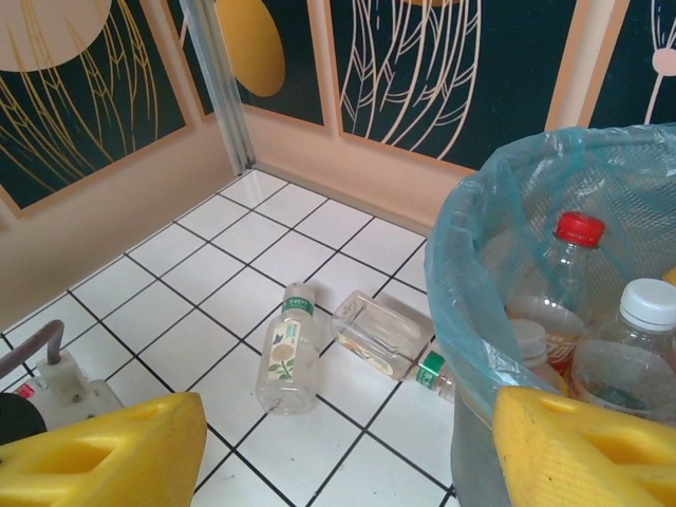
Taking leftward in the camera view as positive, is the sideways position of the red-capped bottle seen at (x=550, y=296) minus that of the gripper negative or positive?
Answer: negative
Suppose I flip the picture like a mirror. Where does the red-capped bottle seen at (x=550, y=296) land relative to the white-capped bottle seen at (x=287, y=374): right or left?
Answer: left
Which of the white-capped bottle seen at (x=287, y=374) or the red-capped bottle seen at (x=550, y=296) would a wiper moving upward from the image's bottom border reach sooner?
Answer: the white-capped bottle
